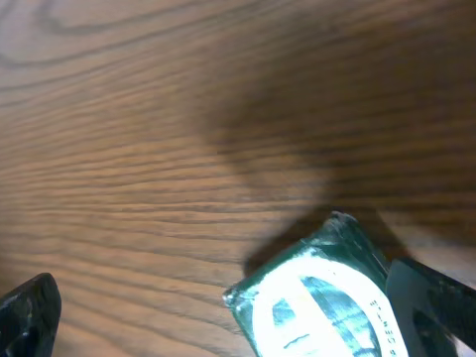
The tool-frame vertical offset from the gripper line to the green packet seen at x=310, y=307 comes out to 25 mm down.
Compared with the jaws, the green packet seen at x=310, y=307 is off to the right.
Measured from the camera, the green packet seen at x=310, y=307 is 121 mm away.
